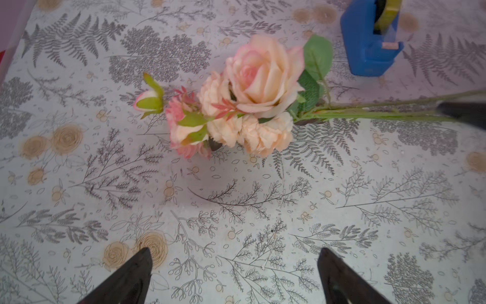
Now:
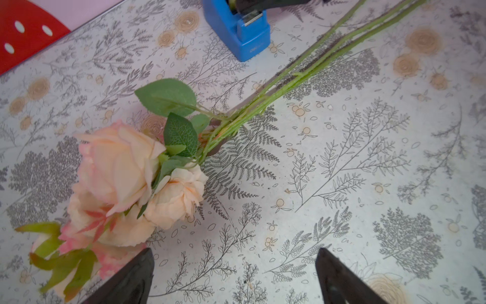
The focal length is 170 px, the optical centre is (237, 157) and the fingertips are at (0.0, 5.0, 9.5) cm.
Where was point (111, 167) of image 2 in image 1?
[265, 77]
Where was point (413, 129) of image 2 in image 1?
[457, 210]
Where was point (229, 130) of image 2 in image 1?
[325, 115]
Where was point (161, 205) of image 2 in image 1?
[266, 129]
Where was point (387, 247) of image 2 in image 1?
[391, 277]
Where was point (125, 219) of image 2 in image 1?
[235, 120]
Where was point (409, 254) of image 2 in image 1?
[405, 292]
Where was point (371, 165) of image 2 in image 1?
[411, 214]
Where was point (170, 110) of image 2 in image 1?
[307, 68]
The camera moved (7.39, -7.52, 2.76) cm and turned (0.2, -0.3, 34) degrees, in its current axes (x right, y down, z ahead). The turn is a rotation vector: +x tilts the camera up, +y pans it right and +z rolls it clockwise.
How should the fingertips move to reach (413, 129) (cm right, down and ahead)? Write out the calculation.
In image 1: (457, 210)
Lens distortion: small, but non-square pixels can throw off triangulation
Estimated depth ≈ 18.8 cm
Right of the camera ≈ 19.6 cm
Down from the camera ≈ -3.0 cm
From the fingertips = (right, down, depth) - fingertips = (19.6, -3.0, 18.8) - (0.0, 5.0, 9.5) = (19.6, -8.0, 9.3) cm
Between the fingers? no
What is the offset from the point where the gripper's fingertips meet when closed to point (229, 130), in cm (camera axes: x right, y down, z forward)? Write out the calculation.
In image 1: (325, 115)
Lens distortion: small
Corrected for the turn = (325, 115) rotated by (-0.2, 0.3, -34) degrees = (288, 73)
Shift in x = 288 - 229 = 59 px
Pixels from centre = 288 - 237 = 51 px
Depth = (focal length × move right - pixels from centre × move ahead) / shift = (170 × 7.39 - 51 × 2.76) / 59 = (1256.3 - 140.76) / 59 = 1115.54 / 59 = 18.9 cm
Right of the camera ≈ -0.8 cm
Down from the camera ≈ -2.8 cm
From the fingertips = (right, down, depth) - fingertips = (-0.8, -2.8, 18.9) - (0.0, 5.0, 9.5) = (-0.8, -7.8, 9.4) cm
Between the fingers? no
